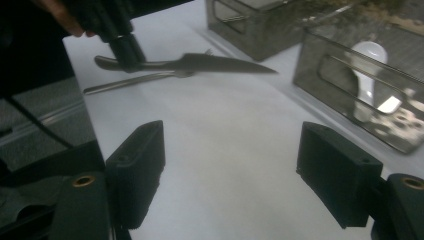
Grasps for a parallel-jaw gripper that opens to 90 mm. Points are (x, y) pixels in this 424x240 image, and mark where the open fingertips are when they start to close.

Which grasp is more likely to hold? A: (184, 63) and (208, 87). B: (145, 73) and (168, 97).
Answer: A

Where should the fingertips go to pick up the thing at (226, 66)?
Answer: [[182, 71], [203, 82]]

